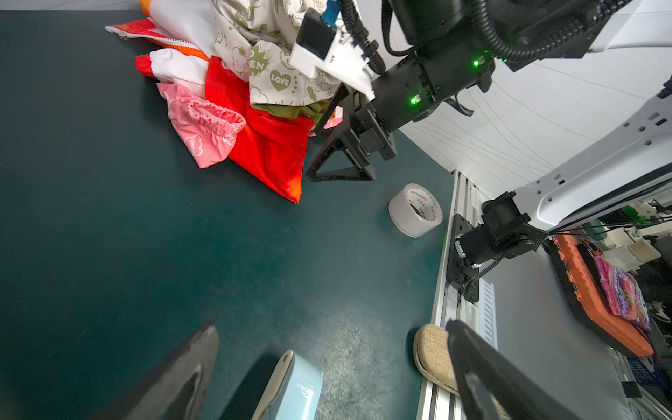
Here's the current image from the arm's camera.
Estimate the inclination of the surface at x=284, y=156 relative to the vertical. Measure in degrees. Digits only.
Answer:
53
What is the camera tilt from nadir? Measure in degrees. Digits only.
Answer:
45
